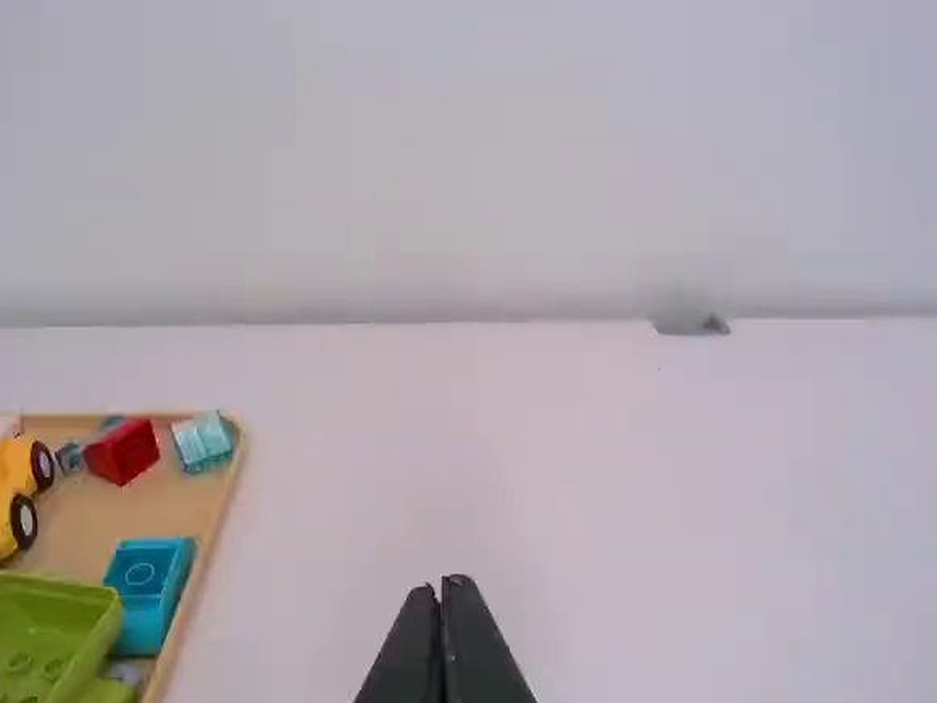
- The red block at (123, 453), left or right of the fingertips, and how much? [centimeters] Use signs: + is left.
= 19.0
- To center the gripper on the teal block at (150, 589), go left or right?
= left
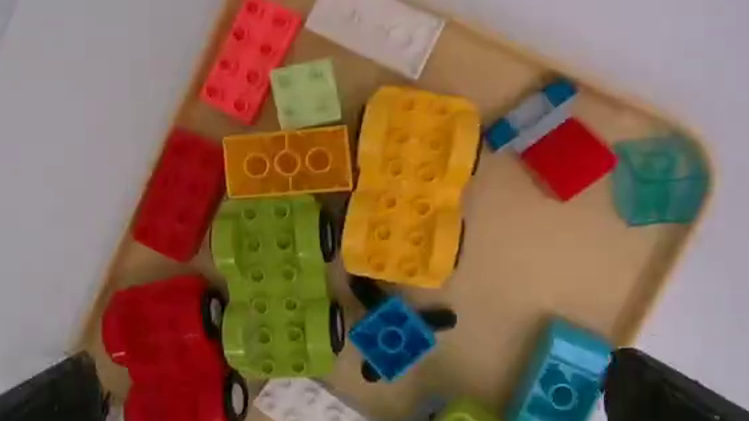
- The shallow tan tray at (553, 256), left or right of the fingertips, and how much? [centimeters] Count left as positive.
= -10.5
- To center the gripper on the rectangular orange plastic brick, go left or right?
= left
